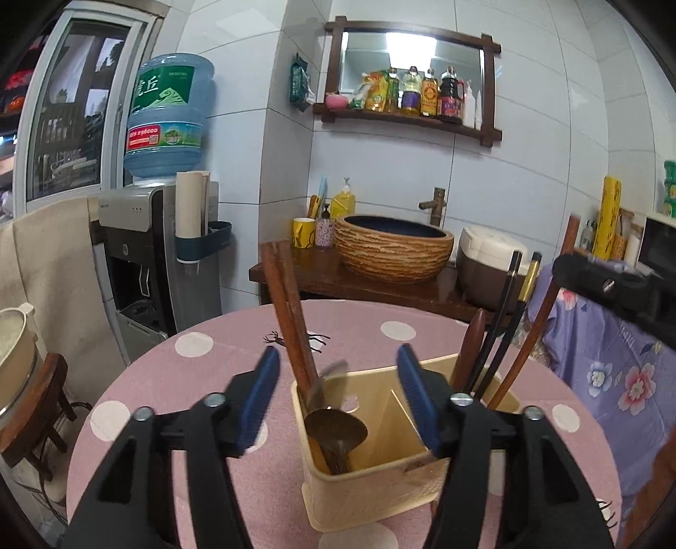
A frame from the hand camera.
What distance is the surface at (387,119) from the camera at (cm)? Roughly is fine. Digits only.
85
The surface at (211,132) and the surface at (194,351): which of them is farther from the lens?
surface at (211,132)
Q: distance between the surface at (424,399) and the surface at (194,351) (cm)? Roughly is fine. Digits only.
40
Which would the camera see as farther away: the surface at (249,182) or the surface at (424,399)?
surface at (249,182)
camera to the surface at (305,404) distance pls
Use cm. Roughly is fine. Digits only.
14
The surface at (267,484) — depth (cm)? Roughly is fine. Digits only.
19
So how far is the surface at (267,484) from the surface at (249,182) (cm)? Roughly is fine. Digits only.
74
